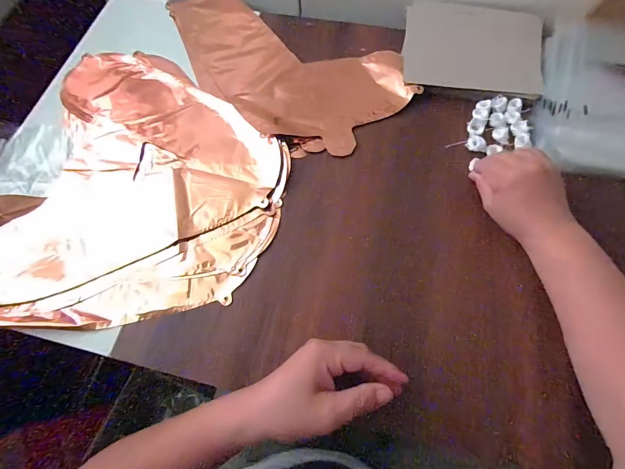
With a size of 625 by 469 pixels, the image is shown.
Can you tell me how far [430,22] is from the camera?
0.471 meters

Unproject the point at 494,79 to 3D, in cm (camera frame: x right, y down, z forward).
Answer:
(29.2, -24.9, 48.7)

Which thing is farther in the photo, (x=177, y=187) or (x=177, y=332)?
(x=177, y=187)

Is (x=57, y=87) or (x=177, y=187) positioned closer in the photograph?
(x=177, y=187)

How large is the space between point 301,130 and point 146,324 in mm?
306

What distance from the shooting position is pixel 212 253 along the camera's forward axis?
361 millimetres

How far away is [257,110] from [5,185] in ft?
1.084

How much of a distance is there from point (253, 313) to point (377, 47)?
0.437 meters

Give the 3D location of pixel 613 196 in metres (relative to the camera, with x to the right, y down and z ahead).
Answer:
(0.359, -0.045, 0.362)

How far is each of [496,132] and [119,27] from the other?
63.3 cm

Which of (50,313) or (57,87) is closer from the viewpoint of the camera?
(50,313)

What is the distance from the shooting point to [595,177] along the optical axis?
0.366 m

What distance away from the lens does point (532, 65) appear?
0.468 meters

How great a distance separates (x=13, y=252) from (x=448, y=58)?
25.51 inches

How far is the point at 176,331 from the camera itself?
339mm

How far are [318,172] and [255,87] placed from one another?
16.9 cm

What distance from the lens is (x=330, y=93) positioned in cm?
43.9

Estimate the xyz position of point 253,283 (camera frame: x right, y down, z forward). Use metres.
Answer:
(-0.068, 0.057, 0.353)

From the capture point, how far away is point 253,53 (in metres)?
0.470

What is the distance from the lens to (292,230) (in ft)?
1.231

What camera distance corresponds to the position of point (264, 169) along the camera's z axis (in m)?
0.391
